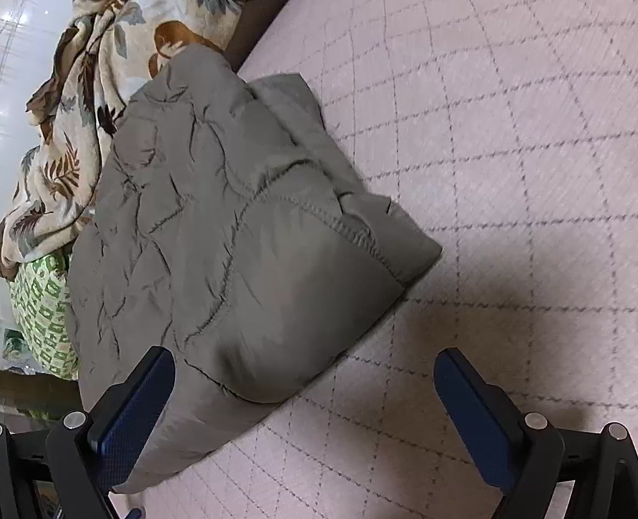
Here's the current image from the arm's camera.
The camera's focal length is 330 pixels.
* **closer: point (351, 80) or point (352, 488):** Point (352, 488)
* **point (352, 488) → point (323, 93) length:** 26.9 cm
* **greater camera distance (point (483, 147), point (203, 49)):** Point (203, 49)
